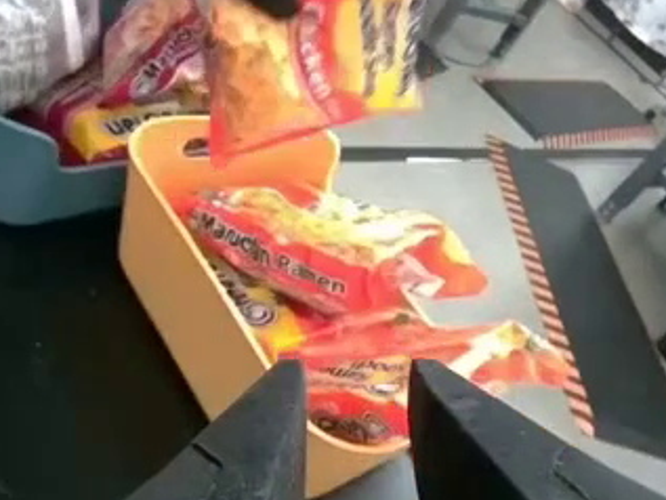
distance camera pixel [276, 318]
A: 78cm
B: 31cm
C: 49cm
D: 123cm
B
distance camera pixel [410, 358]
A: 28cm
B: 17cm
A
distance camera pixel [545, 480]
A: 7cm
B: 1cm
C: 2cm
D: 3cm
A
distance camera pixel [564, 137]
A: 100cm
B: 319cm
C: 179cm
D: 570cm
B
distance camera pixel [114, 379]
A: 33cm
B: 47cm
A
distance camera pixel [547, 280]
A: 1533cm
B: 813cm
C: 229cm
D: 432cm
C
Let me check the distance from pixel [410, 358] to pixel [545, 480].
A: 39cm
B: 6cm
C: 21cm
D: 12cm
C
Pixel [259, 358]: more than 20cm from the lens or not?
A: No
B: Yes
B
